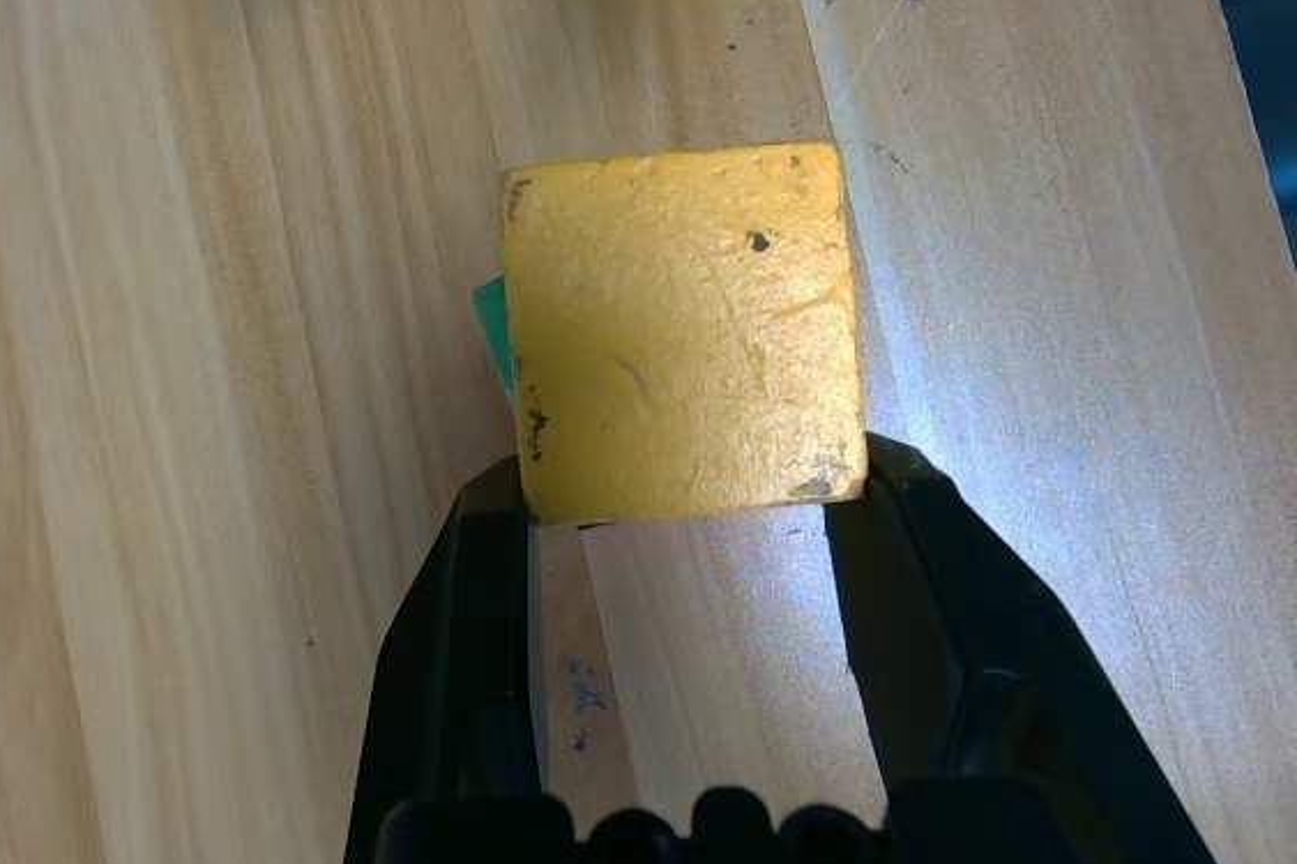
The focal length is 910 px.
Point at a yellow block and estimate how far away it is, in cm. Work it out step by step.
Location: (680, 282)
Endpoints: (669, 156), (698, 512)
Size in pixels = √((698 - 669)² + (512 - 156)²) = 357 px
Real size ≈ 3.8 cm
Depth = focal length · real size / size in pixels = 910 · 3.8 / 357 = 9.7 cm
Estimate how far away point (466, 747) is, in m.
0.077
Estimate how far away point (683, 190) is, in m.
0.097
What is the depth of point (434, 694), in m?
0.082
